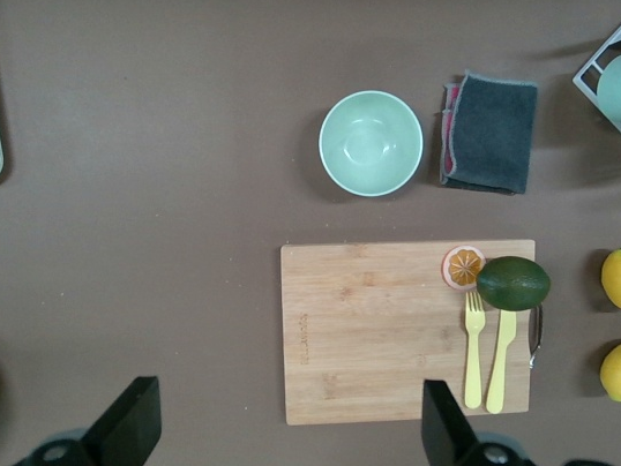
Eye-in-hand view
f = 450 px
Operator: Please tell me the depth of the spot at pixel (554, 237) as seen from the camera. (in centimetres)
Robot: 57.9 centimetres
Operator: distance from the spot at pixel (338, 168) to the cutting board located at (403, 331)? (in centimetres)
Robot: 22.5 centimetres
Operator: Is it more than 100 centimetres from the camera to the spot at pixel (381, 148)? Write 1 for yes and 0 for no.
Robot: 0
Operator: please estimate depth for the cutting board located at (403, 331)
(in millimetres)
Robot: 575 millimetres
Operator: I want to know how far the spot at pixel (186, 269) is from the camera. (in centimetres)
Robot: 57.3 centimetres
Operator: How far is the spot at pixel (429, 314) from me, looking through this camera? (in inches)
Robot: 22.6 inches
